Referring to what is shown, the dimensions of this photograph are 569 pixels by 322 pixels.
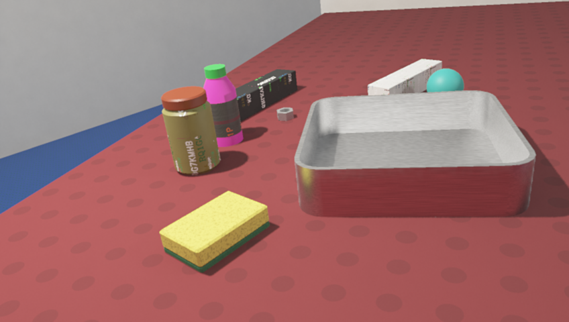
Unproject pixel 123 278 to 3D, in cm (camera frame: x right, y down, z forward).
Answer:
(-15.3, 11.1, 44.8)

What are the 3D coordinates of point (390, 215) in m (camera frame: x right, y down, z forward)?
(0.111, 0.057, 0.493)

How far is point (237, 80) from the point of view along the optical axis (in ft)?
3.383

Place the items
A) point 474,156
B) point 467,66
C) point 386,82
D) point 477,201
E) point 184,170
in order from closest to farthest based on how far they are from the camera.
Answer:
point 477,201
point 474,156
point 184,170
point 386,82
point 467,66

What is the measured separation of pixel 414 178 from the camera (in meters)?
0.470

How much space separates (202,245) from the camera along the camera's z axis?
0.438 metres

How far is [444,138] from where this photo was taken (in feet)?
2.114

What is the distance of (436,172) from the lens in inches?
18.22

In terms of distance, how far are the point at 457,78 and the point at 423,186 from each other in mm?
330

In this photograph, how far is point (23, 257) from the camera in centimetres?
49.8

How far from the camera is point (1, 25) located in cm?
246.7

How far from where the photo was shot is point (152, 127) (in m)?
0.819

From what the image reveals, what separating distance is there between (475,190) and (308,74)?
600 millimetres

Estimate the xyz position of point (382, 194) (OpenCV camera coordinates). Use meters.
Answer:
(0.100, 0.034, 0.483)

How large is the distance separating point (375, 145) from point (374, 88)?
0.519ft

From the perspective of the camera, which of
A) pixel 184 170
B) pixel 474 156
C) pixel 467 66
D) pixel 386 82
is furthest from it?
pixel 467 66

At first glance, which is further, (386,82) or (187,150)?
(386,82)

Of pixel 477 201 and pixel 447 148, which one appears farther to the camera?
pixel 447 148

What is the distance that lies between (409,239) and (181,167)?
31.4cm

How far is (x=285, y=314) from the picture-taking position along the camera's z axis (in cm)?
38.3

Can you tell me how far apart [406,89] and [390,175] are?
0.362 metres

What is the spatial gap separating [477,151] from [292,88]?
1.317ft
